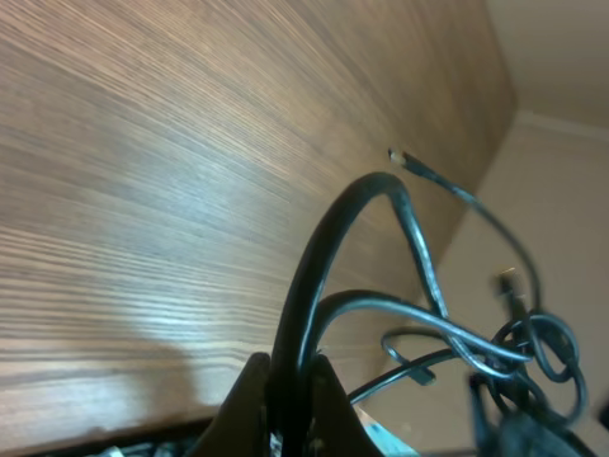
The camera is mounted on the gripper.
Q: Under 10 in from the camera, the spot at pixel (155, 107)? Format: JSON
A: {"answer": false}
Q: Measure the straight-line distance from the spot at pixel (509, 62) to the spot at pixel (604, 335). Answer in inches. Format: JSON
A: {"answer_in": 21.5}
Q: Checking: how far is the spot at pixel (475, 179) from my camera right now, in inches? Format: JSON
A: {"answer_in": 36.3}
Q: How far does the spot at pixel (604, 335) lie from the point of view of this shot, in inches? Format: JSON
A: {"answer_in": 31.2}
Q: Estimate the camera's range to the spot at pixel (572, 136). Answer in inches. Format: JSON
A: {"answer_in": 34.8}
